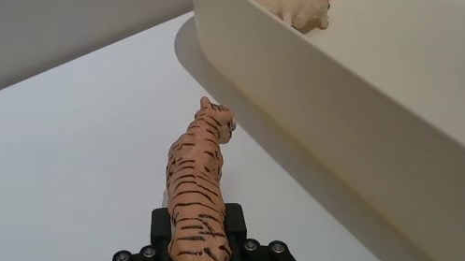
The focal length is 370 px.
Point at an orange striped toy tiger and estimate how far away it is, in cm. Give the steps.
Location: (199, 250)
Edges: (168, 195), (221, 197)
Size in the image = sqrt((221 - 168)^2 + (197 - 195)^2) = 53 px
True size ≈ 2.3 cm
Depth = focal length * true size / size in the image = 370 * 2.3 / 53 = 16.1 cm
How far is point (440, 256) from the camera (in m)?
0.164
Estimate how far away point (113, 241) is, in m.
0.190
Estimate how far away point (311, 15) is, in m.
0.264
